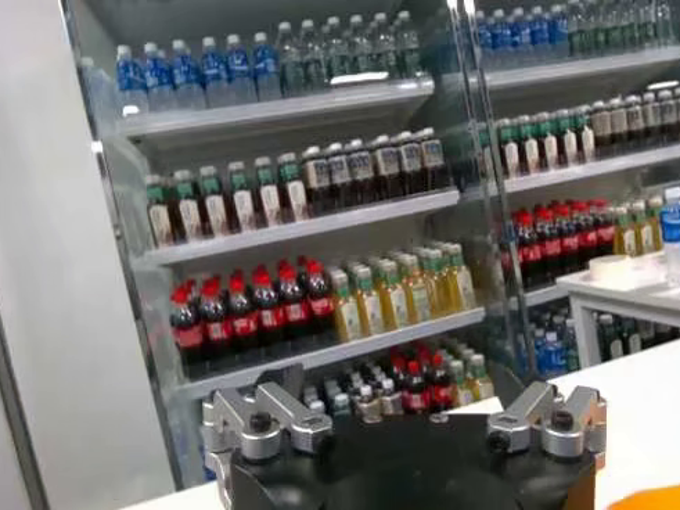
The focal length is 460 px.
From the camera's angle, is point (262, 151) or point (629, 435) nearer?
point (629, 435)

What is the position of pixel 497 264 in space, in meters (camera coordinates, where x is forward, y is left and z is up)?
(1.240, -0.439, -0.025)

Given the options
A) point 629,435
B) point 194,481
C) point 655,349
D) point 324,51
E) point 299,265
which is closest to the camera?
point 629,435

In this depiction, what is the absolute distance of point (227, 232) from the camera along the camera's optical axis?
1.237 meters

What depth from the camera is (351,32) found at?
4.364ft

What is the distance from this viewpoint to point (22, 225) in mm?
1635

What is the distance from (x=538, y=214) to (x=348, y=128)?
2.261 feet

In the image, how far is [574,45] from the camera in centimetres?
145.4

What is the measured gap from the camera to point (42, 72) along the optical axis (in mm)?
1633

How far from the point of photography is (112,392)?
66.92 inches

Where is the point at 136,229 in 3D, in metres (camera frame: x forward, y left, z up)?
(1.162, 0.501, 0.063)

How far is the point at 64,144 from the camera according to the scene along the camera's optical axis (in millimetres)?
1647

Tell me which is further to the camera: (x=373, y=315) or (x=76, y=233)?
(x=76, y=233)

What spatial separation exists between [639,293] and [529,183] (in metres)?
0.503

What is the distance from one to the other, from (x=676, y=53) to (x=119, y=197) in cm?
180.1

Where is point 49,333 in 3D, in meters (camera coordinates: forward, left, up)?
(1.659, 1.019, -0.276)

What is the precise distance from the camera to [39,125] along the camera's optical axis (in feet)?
5.361

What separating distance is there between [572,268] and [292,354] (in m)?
0.924

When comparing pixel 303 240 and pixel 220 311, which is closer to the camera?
pixel 220 311

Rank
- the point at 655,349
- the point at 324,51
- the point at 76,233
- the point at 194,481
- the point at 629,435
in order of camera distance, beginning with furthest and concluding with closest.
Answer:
the point at 76,233
the point at 324,51
the point at 194,481
the point at 655,349
the point at 629,435

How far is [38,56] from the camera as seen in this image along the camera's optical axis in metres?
1.629

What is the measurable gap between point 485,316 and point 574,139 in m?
0.645

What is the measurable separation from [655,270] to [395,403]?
2.500ft
